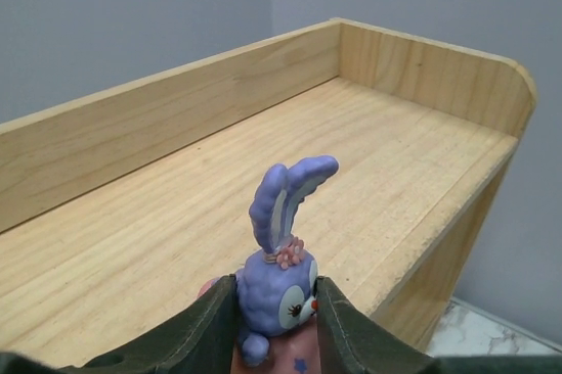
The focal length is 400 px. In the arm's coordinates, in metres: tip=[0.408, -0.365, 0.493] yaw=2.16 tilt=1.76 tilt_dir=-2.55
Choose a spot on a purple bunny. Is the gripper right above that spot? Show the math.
Purple bunny: at (275, 282)
Where the gripper would land: (276, 286)
Error right in the image ≈ 0.001 m
Error up in the image ≈ -0.011 m
Image right, in the arm's axes = (cos(yaw), sin(yaw)) = (cos(2.16), sin(2.16)) = (-0.556, 0.831)
Image up, in the arm's axes = (-sin(yaw), cos(yaw)) = (-0.831, -0.556)
Move = error right × image right + error up × image up = 0.001 × (-0.556, 0.831) + (-0.011) × (-0.831, -0.556) = (0.009, 0.007) m
Target = tip + move = (0.408, -0.365) + (0.009, 0.007) = (0.417, -0.358) m
Distance to move = √(0.009² + 0.007²) = 0.011 m
Lined up (within 0.02 m)? 0.011 < 0.02, so yes
